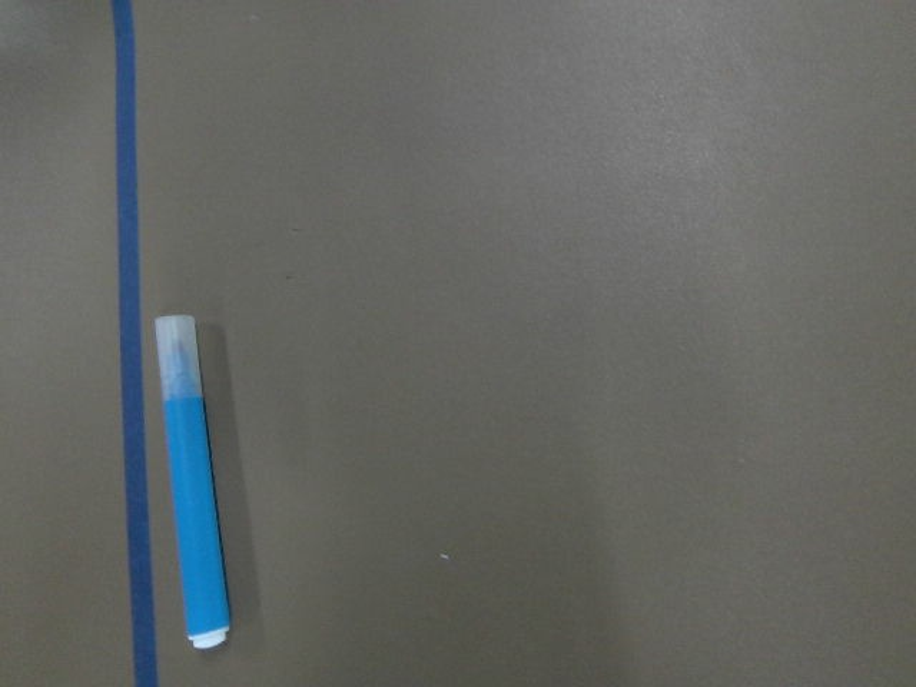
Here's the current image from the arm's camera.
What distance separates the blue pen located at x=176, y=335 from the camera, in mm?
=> 275 mm
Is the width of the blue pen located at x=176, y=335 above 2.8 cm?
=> nope
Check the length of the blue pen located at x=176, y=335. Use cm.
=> 13 cm
